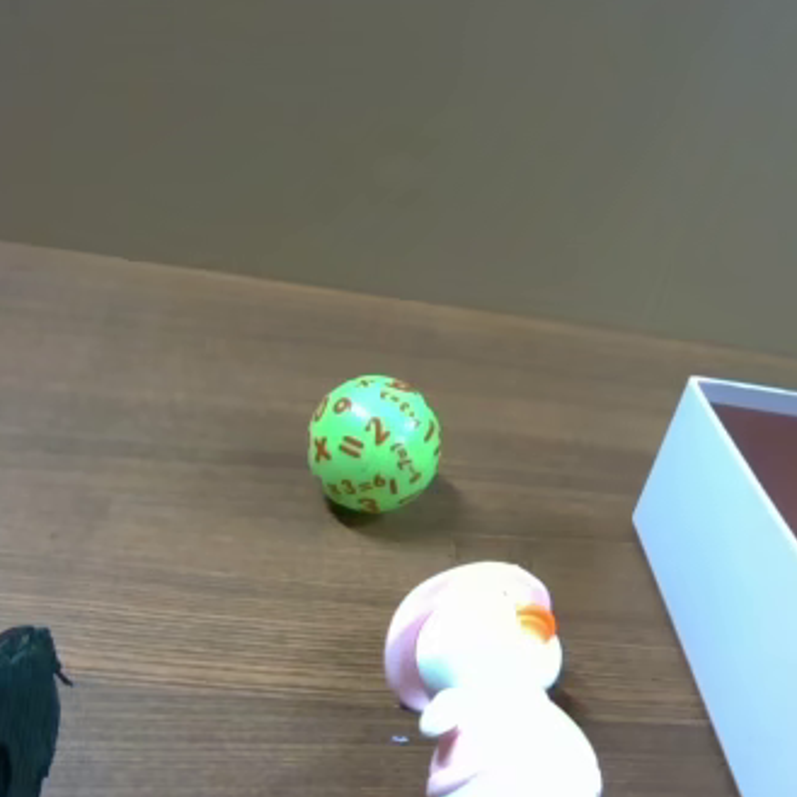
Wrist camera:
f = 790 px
### Given the gripper's current pointing direction, how far ahead of the fingertips is the pink hat? Roughly is fine.
166 millimetres

### gripper axis vs the green ball: inside 50 millimetres? (Y/N)
N

### How far away along the pointing direction is the green ball from the gripper fingertips? Roughly is fine.
236 millimetres

### Tell me which way, left or right, the TCP should go for the pink hat.
right

